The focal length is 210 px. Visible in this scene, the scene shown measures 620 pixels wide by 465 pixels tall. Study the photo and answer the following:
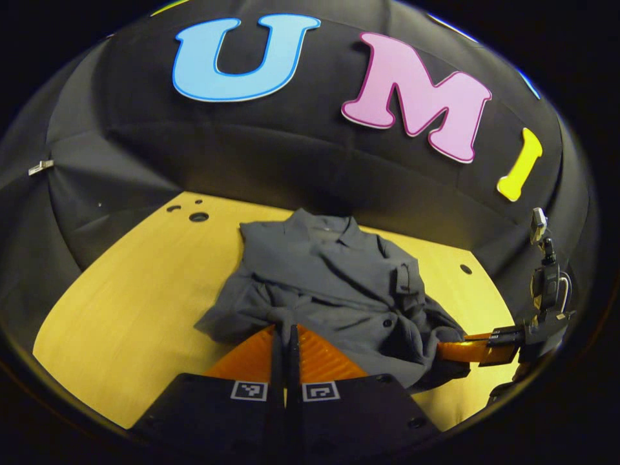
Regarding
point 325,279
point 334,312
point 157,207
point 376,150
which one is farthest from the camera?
point 157,207

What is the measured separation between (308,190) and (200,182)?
0.326 metres

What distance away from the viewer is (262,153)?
0.452 m

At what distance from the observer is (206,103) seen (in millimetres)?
339

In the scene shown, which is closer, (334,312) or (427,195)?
(334,312)

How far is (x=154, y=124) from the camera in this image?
0.364m

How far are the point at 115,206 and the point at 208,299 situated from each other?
0.579 meters

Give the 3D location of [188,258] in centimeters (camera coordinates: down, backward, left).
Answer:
(5.9, -36.1, 24.3)

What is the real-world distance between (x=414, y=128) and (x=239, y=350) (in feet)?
1.669

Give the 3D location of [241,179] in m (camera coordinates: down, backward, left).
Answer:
(-0.167, -0.526, 0.185)

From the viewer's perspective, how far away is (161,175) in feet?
1.695

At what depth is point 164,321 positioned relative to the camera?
233 mm

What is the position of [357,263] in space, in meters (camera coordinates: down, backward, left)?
(0.073, -0.425, -0.101)

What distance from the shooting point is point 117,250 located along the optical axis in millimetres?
324

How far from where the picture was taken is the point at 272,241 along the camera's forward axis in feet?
1.422

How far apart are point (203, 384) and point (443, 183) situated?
1.970ft

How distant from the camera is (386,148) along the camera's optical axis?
0.410 m

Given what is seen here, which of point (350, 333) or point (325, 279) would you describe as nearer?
point (350, 333)

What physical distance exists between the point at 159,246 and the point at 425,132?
0.669 meters

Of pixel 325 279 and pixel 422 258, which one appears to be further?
pixel 422 258

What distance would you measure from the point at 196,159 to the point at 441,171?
64.5 centimetres

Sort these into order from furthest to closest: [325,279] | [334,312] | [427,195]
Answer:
1. [427,195]
2. [325,279]
3. [334,312]

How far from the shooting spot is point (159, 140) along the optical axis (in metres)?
0.407
